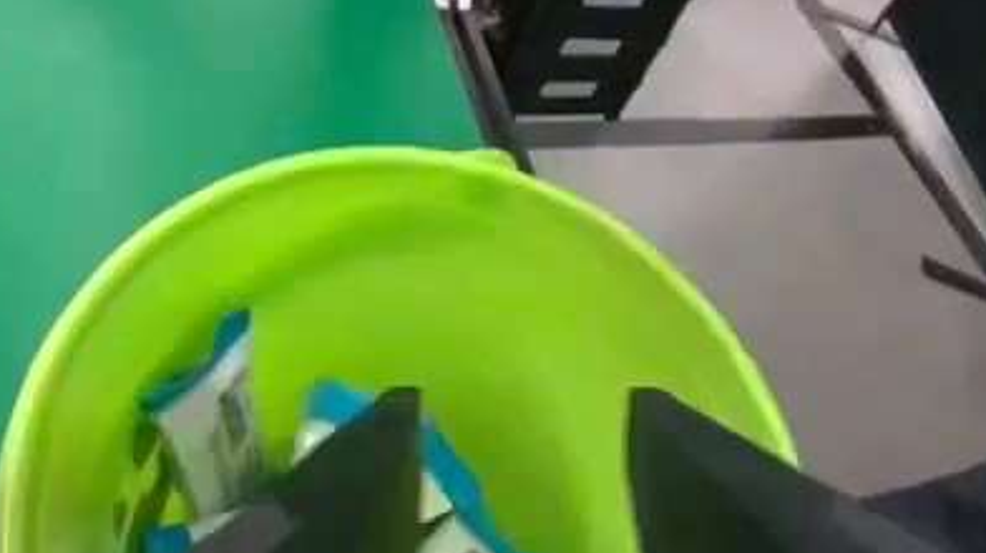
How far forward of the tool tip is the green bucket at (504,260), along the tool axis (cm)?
~9.9 centimetres

